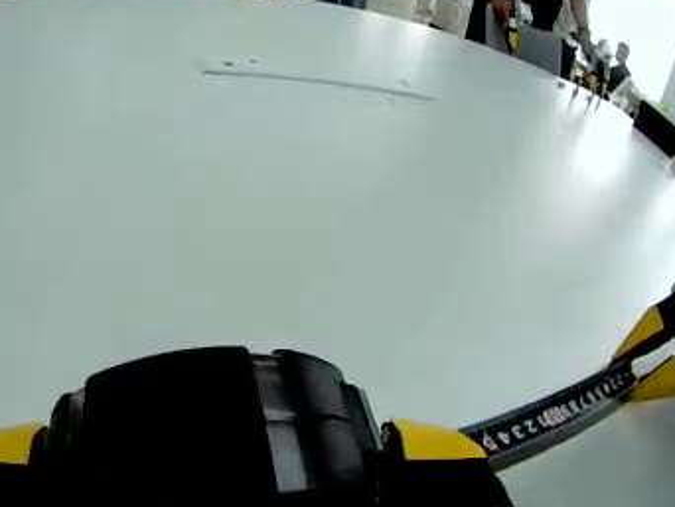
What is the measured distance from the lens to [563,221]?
0.39 meters

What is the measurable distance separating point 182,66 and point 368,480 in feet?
1.47

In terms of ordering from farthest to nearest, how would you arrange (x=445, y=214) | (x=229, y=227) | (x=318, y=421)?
1. (x=445, y=214)
2. (x=229, y=227)
3. (x=318, y=421)

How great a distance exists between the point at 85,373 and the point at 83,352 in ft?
0.04

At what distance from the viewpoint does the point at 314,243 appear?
24.7cm

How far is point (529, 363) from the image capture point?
229 mm

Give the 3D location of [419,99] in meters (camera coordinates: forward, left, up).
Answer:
(0.509, -0.113, 0.193)

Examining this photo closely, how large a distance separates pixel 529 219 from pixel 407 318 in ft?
0.67

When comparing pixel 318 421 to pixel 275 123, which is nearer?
pixel 318 421

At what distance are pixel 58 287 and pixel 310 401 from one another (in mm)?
156

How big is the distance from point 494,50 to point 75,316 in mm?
1405

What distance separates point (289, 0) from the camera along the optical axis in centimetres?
86.5

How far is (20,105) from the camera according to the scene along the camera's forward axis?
0.27 meters

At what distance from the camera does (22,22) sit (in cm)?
45.6

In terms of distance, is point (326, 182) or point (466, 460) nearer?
point (466, 460)

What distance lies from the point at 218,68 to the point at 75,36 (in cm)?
23.2

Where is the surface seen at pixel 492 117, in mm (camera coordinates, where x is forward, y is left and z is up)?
(563, -237, 191)

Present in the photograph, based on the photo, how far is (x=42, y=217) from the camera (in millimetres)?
195

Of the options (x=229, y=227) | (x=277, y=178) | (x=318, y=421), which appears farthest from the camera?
(x=277, y=178)

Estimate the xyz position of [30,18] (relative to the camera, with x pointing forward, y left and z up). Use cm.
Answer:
(47.5, 48.6, 40.2)

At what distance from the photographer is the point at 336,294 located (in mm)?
223

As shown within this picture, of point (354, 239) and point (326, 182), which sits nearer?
point (354, 239)

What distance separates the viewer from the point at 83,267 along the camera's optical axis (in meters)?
0.18
